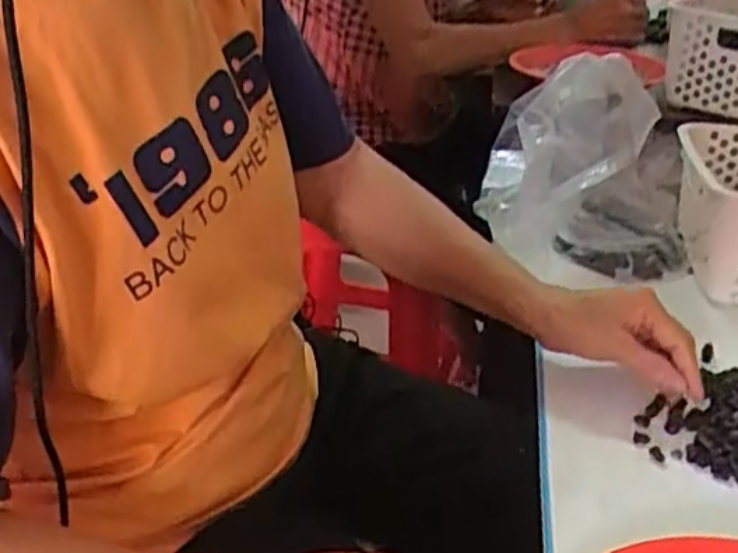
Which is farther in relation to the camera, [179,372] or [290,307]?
[290,307]

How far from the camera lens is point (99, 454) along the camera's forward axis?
592mm

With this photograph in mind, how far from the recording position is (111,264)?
524 mm

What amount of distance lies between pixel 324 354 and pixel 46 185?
417mm

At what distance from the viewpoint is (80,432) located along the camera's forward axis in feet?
1.912

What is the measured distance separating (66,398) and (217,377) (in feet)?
0.341

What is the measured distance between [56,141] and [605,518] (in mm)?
418

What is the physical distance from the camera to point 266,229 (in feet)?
2.097

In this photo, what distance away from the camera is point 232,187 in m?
0.599

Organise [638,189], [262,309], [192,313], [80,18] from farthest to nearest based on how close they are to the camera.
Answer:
[638,189]
[262,309]
[192,313]
[80,18]

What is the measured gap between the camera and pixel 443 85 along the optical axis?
47.90 inches

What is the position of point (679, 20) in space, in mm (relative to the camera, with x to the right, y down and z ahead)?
(320, -264, 913)

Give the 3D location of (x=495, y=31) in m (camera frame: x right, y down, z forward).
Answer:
(0.160, -0.312, 1.113)

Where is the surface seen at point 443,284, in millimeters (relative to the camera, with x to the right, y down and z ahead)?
(62, 6, 731)

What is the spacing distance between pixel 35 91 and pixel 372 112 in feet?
2.759

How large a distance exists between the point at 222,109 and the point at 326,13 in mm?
552

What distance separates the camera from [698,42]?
2.945 feet

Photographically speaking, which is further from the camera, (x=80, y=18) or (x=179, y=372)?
(x=179, y=372)

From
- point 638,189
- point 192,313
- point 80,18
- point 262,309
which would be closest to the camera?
point 80,18

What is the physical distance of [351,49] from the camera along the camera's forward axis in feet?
3.893

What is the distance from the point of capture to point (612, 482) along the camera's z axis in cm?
59.8

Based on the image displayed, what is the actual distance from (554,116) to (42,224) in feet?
1.624
